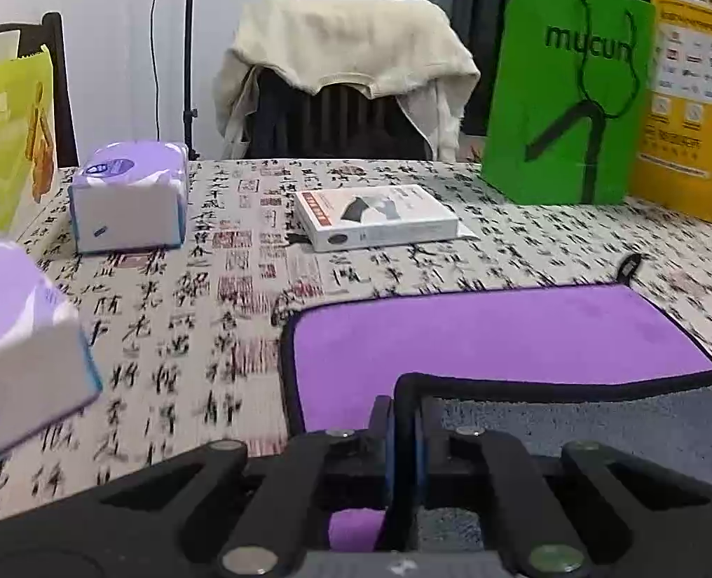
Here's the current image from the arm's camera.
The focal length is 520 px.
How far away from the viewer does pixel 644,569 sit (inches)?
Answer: Pixel 644,569 sits about 2.0 in away.
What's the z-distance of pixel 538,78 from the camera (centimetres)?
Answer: Close to 51.2 cm.
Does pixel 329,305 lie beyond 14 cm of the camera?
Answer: Yes.
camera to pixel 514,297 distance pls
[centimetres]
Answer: About 37.5 cm.
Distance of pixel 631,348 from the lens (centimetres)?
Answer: Looks like 32.0 cm.
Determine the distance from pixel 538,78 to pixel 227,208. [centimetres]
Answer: Best guess: 35.8 cm.
